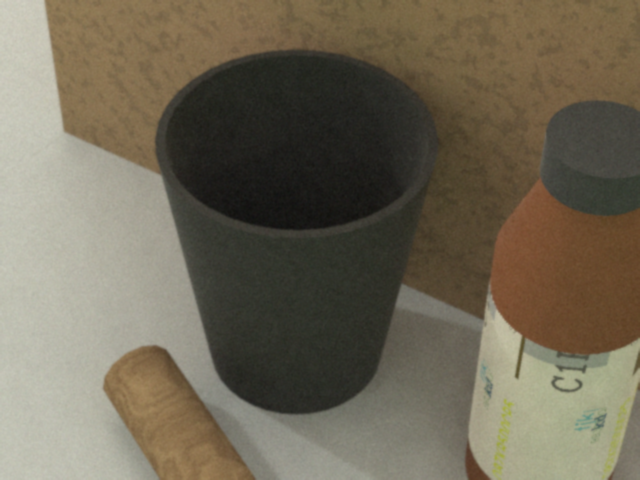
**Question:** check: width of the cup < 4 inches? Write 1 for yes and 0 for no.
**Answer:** 1

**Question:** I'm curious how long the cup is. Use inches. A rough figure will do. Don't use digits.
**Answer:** Five inches.

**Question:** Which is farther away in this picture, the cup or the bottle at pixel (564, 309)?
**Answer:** The cup.

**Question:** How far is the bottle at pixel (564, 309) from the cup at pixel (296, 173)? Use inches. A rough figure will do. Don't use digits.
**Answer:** Five inches.

